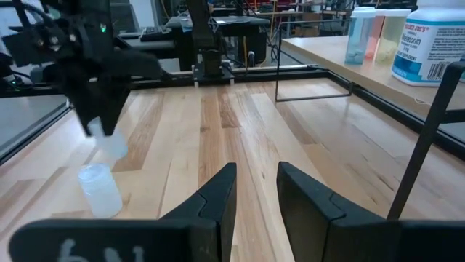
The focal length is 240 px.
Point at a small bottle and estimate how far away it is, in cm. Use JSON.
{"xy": [362, 17], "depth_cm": 28.4}
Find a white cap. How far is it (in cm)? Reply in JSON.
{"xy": [393, 13], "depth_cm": 28.4}
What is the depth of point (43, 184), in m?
0.341
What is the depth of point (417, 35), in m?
0.207
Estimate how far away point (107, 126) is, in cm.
31.7
